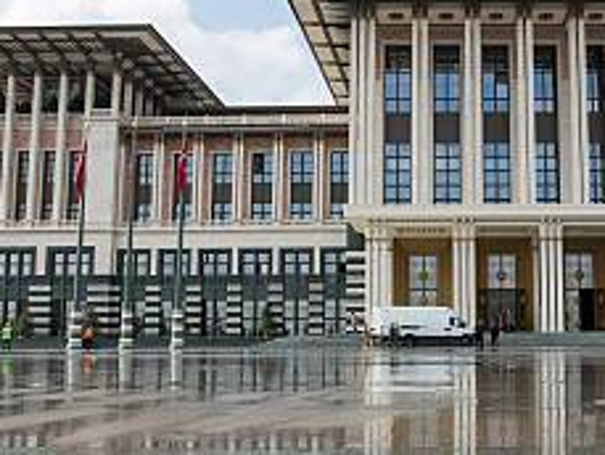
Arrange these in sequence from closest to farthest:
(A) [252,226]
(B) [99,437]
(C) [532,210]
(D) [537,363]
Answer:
1. (B) [99,437]
2. (D) [537,363]
3. (C) [532,210]
4. (A) [252,226]

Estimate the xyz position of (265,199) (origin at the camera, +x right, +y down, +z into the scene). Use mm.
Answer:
(-2161, -1789, 54833)

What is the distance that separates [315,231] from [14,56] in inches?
849

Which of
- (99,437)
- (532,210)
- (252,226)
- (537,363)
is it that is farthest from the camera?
(252,226)

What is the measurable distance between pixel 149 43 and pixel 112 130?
591cm

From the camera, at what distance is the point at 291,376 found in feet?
47.0

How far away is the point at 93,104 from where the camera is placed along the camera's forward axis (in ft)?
187

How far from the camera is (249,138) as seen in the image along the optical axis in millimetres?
55288

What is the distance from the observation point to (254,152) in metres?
55.3

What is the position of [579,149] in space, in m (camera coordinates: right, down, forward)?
(15.37, -4.41, 42.97)

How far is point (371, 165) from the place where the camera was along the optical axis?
147 ft

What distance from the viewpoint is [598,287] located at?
45.5 metres

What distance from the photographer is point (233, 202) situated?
180ft

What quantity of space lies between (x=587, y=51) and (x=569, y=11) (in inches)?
104

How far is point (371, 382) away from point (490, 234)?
3382cm

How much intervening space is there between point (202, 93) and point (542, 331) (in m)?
34.2

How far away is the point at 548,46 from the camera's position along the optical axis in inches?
1819

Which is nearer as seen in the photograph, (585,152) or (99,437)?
(99,437)

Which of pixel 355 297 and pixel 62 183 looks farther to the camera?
pixel 62 183

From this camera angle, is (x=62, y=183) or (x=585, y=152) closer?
(x=585, y=152)

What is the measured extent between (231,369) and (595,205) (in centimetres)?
2988

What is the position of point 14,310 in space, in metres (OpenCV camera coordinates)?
(-17.10, 5.21, 53.43)

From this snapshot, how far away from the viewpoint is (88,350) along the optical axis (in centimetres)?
3827
